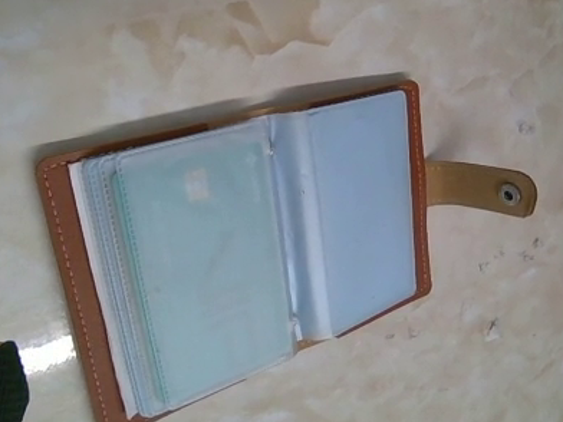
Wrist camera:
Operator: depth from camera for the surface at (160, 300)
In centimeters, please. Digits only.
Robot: 19.7
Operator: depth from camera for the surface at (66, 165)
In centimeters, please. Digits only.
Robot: 17.6
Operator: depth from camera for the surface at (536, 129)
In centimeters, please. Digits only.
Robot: 30.3
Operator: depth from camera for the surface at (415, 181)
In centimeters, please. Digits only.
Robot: 25.1
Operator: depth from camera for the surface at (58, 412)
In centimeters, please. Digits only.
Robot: 19.8
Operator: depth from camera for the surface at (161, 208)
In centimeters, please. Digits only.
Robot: 19.0
